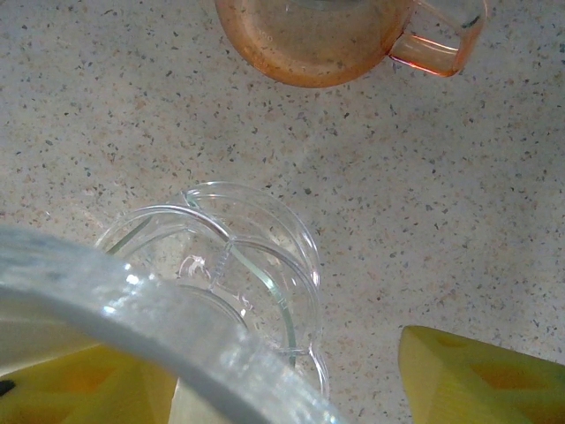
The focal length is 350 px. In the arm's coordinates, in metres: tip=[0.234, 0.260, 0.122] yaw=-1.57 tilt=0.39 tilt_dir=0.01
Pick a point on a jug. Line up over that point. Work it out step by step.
Jug: pixel (305, 43)
Where the gripper would land: (288, 261)
Offset right in the image ≈ 0.010 m
Offset up in the image ≈ 0.123 m
Image right, in the arm's axes = (cos(yaw), sin(yaw)) = (cos(-1.57), sin(-1.57)) = (0.001, -1.000)
Image up, in the arm's axes = (-sin(yaw), cos(yaw)) = (1.000, 0.001)
Move = offset right × image right + offset up × image up = 0.010 × (0.001, -1.000) + 0.123 × (1.000, 0.001) = (0.123, -0.010) m
Goal = tip + move = (0.234, 0.260) + (0.123, -0.010) = (0.357, 0.250) m
Distance to move = √(0.123² + (-0.010)²) = 0.123 m
Already lined up (within 0.02 m)? 0.123 ≥ 0.02, so no
